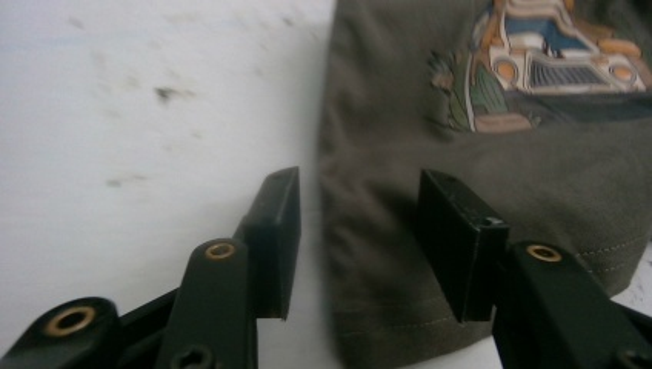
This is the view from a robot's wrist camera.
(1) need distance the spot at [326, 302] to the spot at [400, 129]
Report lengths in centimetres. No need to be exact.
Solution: Roughly 7 cm.
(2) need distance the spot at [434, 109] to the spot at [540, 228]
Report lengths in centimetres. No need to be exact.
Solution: Roughly 6 cm.
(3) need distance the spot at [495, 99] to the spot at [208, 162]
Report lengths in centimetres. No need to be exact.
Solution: Roughly 13 cm.
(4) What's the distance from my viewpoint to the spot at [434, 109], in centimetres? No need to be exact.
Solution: Roughly 14 cm from the viewpoint.
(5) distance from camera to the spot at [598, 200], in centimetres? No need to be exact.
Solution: Around 12 cm.
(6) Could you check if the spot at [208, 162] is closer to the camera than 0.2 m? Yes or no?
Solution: Yes.
